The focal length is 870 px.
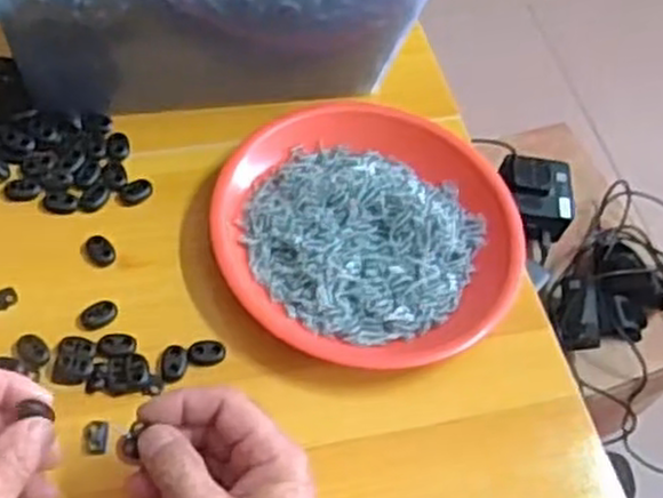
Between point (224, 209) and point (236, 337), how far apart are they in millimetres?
81

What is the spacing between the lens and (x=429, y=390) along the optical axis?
508 millimetres

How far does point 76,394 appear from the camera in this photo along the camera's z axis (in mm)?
483

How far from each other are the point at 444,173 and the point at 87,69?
0.252 meters

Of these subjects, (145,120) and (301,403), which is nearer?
(301,403)

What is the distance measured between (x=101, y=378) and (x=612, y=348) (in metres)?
0.549

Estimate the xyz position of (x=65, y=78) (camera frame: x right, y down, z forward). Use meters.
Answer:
(-0.179, -0.115, 0.578)

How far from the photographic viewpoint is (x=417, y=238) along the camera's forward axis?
54.9 cm

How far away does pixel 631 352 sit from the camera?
2.792ft

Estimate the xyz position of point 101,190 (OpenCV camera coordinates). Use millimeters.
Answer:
(-150, -38, 558)

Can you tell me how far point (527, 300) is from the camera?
54.4cm

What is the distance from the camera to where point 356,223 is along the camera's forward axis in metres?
0.549

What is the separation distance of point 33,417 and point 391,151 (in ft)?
0.983

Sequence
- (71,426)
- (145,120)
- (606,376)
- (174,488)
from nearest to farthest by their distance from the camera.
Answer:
(174,488), (71,426), (145,120), (606,376)

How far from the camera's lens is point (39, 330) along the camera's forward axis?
49.8 centimetres

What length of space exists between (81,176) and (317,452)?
23.5 cm

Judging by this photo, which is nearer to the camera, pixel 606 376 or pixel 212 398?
pixel 212 398

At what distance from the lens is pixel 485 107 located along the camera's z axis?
5.004 ft

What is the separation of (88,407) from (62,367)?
0.094 feet

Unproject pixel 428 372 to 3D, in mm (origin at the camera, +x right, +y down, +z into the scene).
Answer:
(57, 73, 512)

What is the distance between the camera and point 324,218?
548mm

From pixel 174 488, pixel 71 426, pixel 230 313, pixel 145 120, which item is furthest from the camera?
pixel 145 120

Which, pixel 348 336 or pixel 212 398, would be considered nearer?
pixel 212 398
